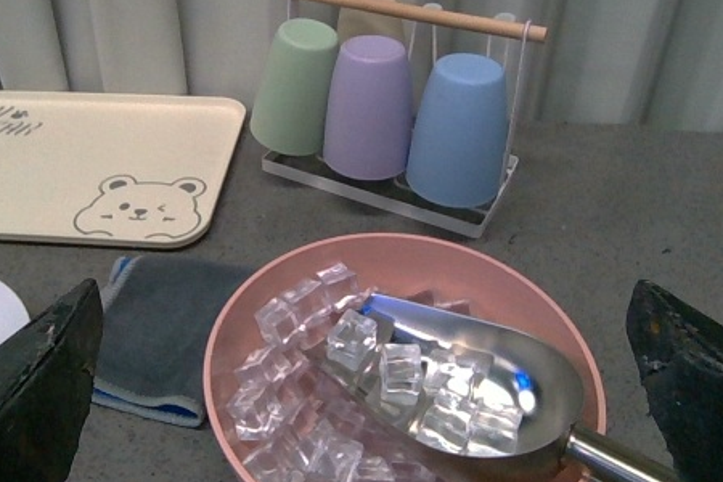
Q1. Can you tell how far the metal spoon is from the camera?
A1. 12.5 in from the camera.

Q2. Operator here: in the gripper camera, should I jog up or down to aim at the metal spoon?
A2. The answer is down.

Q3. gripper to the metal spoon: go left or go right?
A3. Easy: right.

